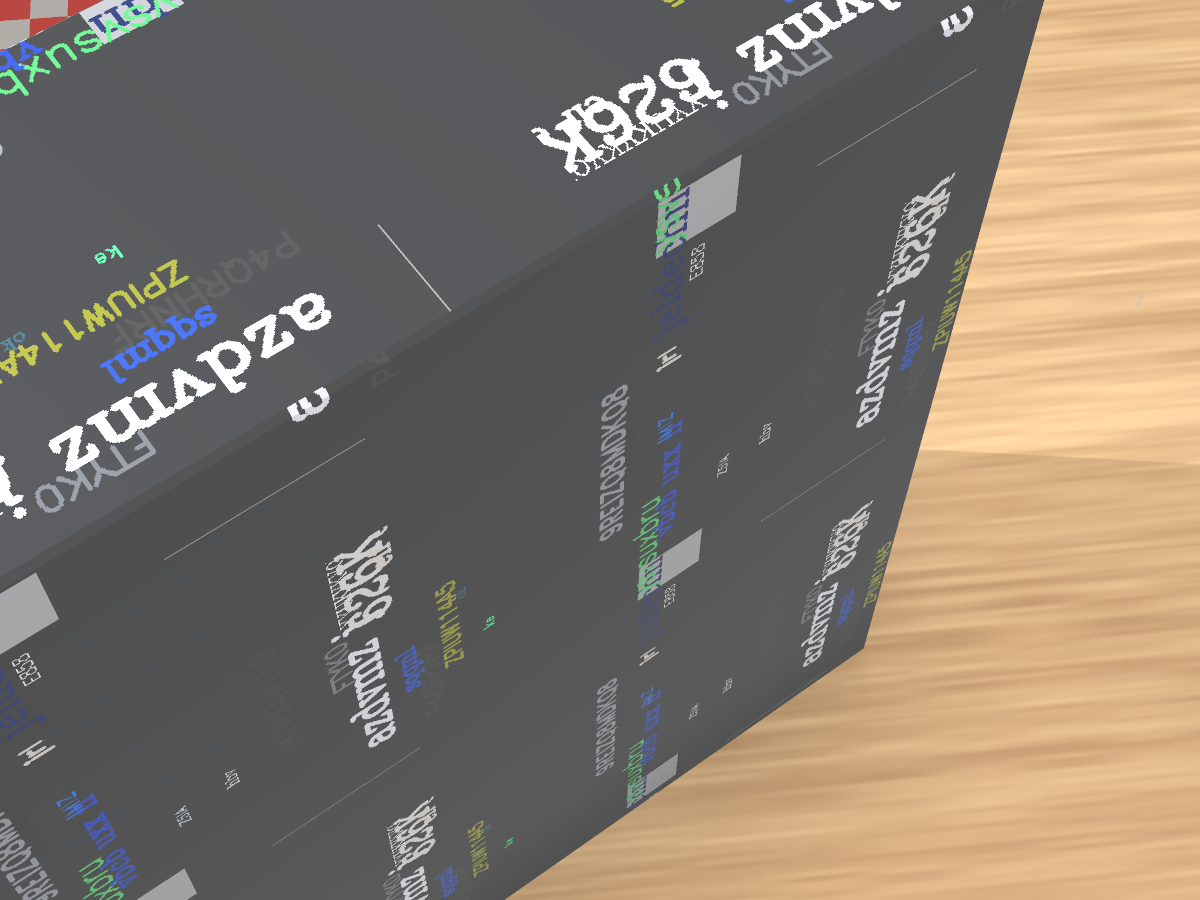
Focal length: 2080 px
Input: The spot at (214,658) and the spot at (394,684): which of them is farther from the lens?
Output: The spot at (394,684)
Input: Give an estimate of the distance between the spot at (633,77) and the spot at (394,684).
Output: 9.0 centimetres
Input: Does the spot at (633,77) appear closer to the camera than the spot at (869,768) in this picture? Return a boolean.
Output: True
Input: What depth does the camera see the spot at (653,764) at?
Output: 37.2 centimetres
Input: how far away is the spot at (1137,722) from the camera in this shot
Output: 39.6 centimetres
